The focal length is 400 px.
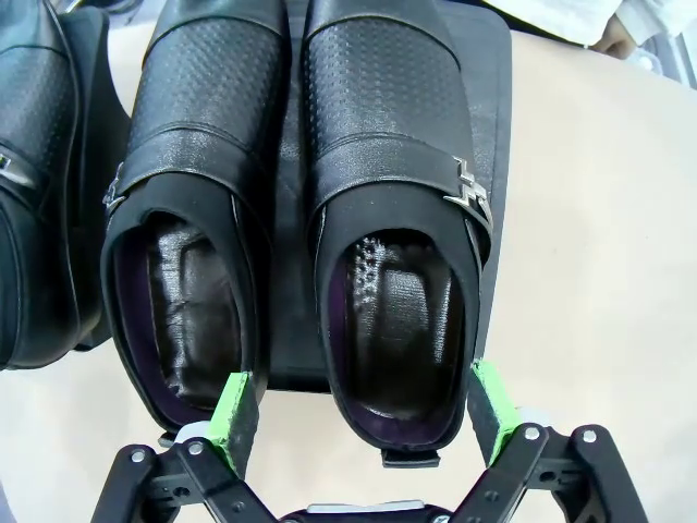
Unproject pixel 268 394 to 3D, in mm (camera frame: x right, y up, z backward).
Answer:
(-65, -106, -304)

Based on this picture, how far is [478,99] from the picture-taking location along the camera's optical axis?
0.699ft

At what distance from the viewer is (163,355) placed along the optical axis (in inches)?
7.33

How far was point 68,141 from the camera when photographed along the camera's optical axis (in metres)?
0.191

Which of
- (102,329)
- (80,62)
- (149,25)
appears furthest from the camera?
(149,25)

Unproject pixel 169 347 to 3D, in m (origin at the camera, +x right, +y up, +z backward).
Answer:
(-0.093, -0.043, -0.188)

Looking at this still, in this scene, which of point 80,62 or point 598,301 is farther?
point 598,301

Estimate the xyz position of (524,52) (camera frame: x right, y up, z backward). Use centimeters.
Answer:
(17.5, 21.0, -32.5)

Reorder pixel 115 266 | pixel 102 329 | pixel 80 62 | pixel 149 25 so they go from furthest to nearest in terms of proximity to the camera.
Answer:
pixel 149 25 > pixel 102 329 > pixel 80 62 > pixel 115 266

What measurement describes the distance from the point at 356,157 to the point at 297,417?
0.759 ft

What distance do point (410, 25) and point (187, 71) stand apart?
0.356ft

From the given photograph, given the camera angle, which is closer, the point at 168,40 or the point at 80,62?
the point at 168,40

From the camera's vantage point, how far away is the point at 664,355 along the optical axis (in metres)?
0.317

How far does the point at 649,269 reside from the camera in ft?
1.050

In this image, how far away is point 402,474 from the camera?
0.303 meters

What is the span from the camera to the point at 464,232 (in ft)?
0.480

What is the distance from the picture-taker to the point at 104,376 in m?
0.299

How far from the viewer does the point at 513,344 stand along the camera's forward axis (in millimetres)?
312

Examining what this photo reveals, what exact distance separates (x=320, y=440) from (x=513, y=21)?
1.421 ft

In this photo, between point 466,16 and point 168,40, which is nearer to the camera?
point 168,40

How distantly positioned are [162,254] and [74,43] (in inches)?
6.80

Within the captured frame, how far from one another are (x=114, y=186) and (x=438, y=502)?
1.131ft

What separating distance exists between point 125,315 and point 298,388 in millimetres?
125
